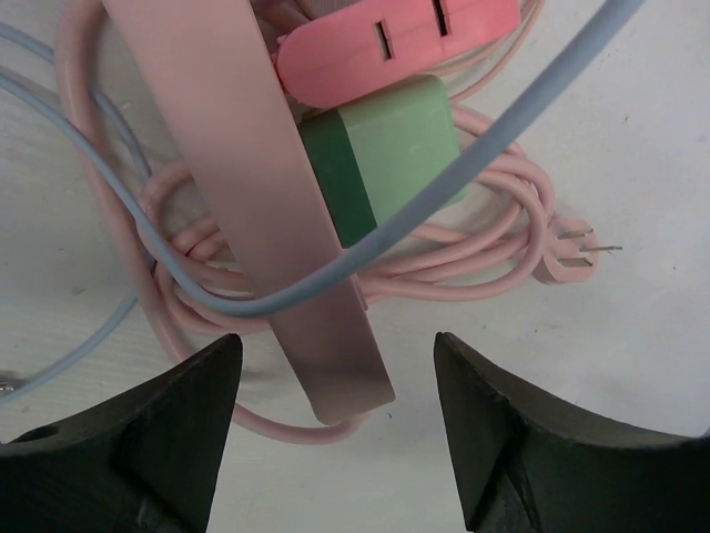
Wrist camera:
### Suppose the image is mirrored across its vertical midline. Is the pink power strip @ x=201, y=54 then right or left of centre?
Right.

### To push the pink power strip @ x=201, y=54 toward the pink adapter @ x=383, y=41, should I put my hand on the left or right side of the pink power strip @ x=201, y=54, as seen from the camera?
Left.

